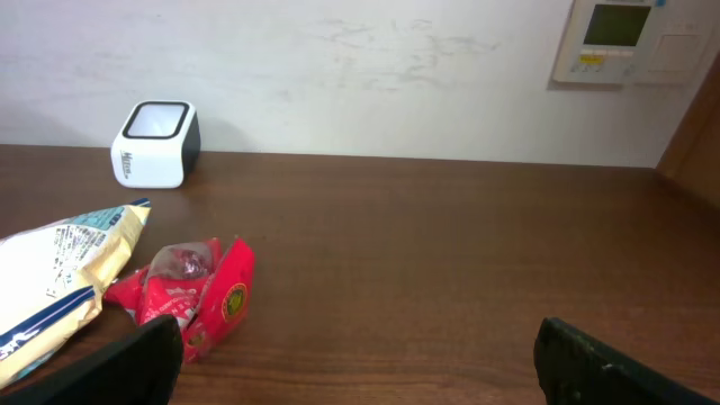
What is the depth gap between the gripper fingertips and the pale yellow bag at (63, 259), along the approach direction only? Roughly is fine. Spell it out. Sixteen centimetres.
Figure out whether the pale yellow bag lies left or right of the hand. Left.
